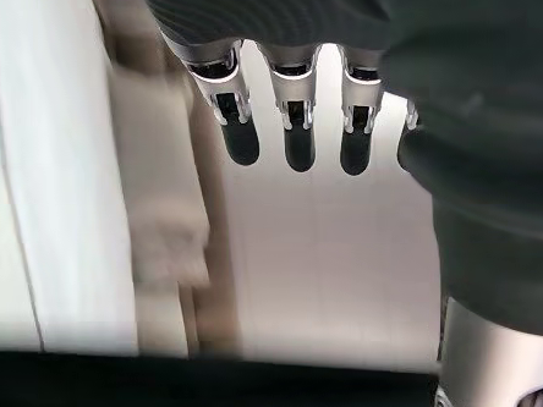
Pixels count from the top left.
how far away is the point at column 21, row 273 from the camera in this shot
Answer in centimeters. A rough figure will do. Don't use digits.
Answer: seventy-seven centimetres
Distance of the point at column 199, row 76 from the lens (centimeters)? A rough figure will do. Don't use digits.
Answer: twelve centimetres
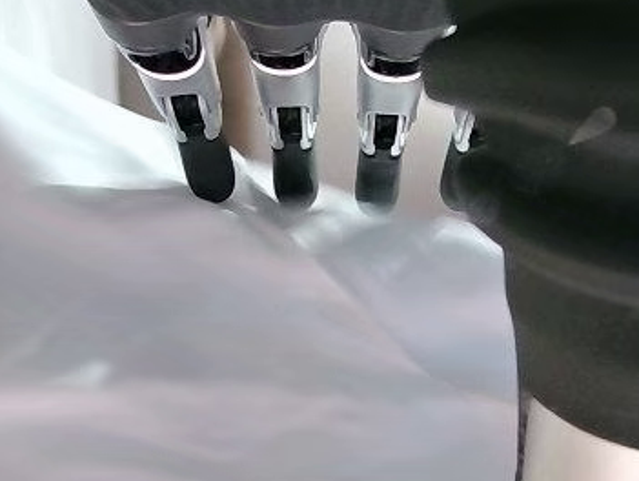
how far away is the point at column 195, row 288 from the camera in this shot
Answer in centimeters. A rough figure will do. Don't use digits.
Answer: twelve centimetres
Distance of the point at column 486, row 84 from the lens (centimeters)? A rough figure will do. Don't use digits.
Answer: six centimetres
